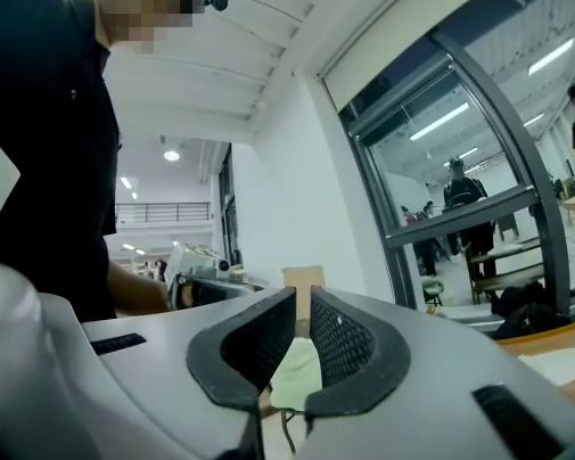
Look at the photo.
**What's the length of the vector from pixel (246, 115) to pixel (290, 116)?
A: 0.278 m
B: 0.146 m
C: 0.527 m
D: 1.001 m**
D

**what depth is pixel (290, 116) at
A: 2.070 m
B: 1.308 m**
B

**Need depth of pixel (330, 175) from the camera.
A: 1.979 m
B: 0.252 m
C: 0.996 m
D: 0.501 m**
C

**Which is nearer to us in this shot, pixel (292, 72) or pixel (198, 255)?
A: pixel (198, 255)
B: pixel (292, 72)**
A

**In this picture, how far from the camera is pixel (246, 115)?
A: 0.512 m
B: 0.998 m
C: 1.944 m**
C

